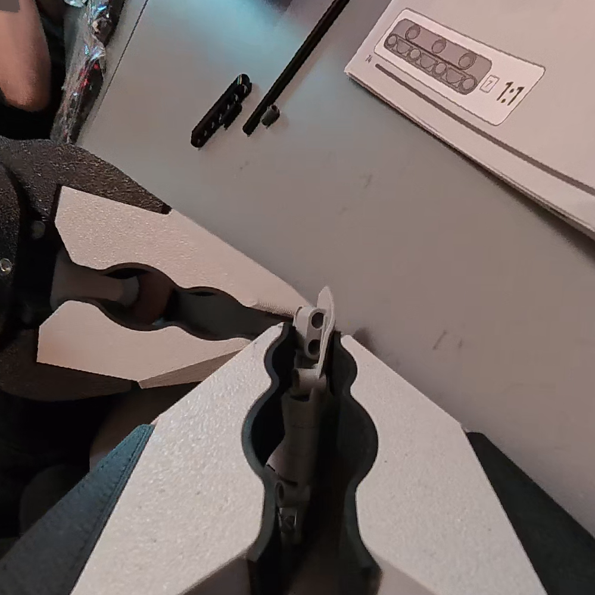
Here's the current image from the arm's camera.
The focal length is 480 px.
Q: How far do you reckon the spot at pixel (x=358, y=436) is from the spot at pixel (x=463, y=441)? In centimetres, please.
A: 2.1 cm
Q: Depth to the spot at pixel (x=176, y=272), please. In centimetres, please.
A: Estimated at 16.7 cm.
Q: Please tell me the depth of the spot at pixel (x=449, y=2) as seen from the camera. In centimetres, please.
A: 18.2 cm, roughly.
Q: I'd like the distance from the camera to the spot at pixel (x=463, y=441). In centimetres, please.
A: It's 8.7 cm away.
